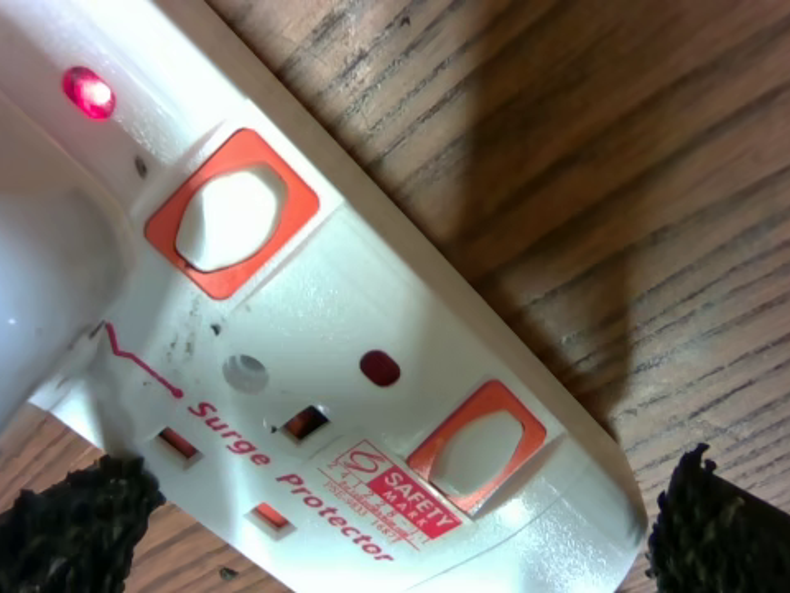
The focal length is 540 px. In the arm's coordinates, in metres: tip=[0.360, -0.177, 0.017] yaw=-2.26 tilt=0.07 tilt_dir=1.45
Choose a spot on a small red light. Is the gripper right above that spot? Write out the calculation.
Small red light: at (86, 88)
Going straight down, the gripper lands at: (407, 491)
Gap right in the picture ≈ -0.041 m
Gap up in the picture ≈ 0.067 m
Picture right, in the arm's axes = (cos(yaw), sin(yaw)) = (cos(-2.26), sin(-2.26)) = (-0.636, -0.772)
Picture up, in the arm's axes = (-sin(yaw), cos(yaw)) = (0.772, -0.636)
Move = gap right * picture right + gap up * picture up = -0.041 * (-0.636, -0.772) + 0.067 * (0.772, -0.636) = (0.078, -0.011) m
New position = tip + move = (0.360, -0.177) + (0.078, -0.011) = (0.438, -0.188) m
Length of the move = sqrt(0.078^2 + (-0.011)^2) = 0.079 m
Lined up (within 0.02 m)? 0.079 >= 0.02, so no
